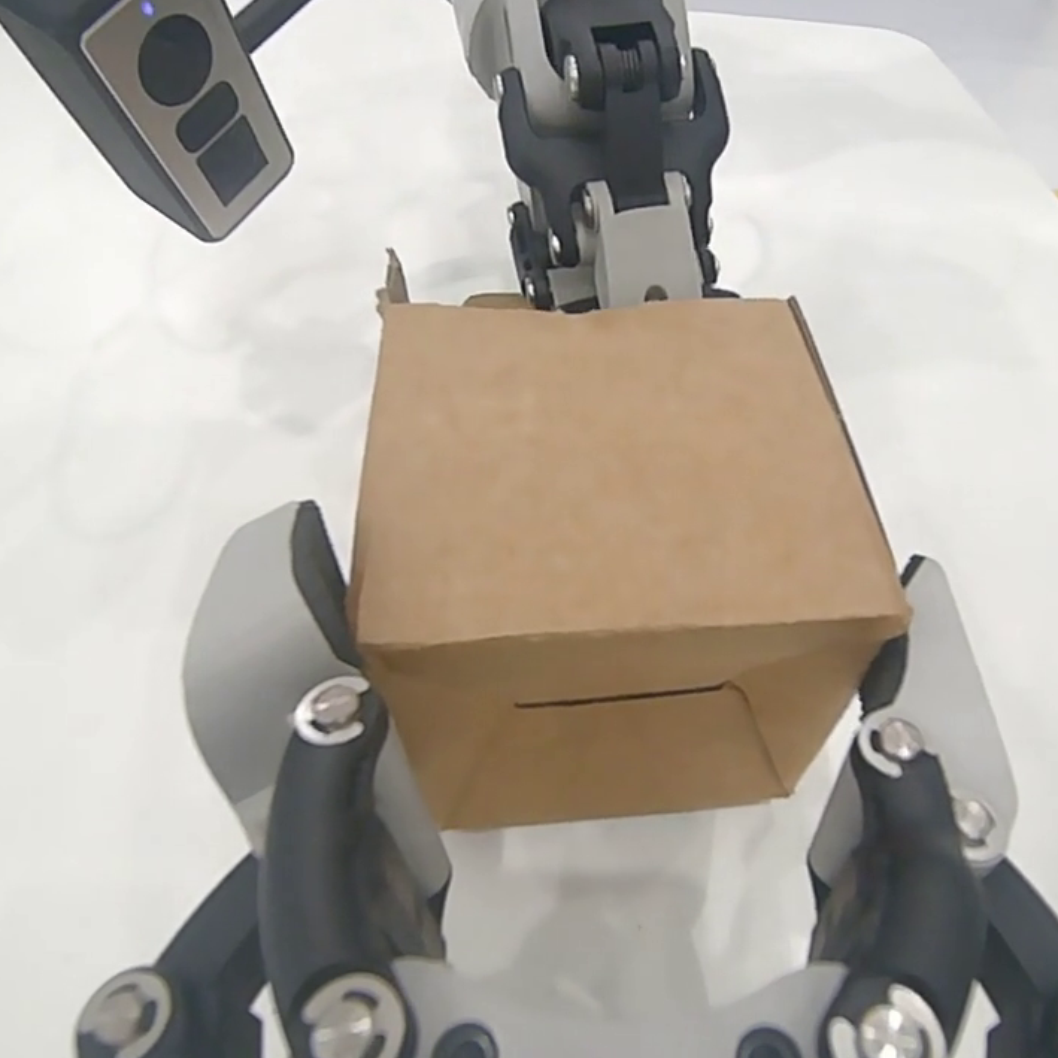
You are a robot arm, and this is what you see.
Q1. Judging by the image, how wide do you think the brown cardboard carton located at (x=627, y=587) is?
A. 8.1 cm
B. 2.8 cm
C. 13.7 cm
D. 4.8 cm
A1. A.

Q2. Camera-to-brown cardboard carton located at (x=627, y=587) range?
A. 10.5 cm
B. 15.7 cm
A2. A.

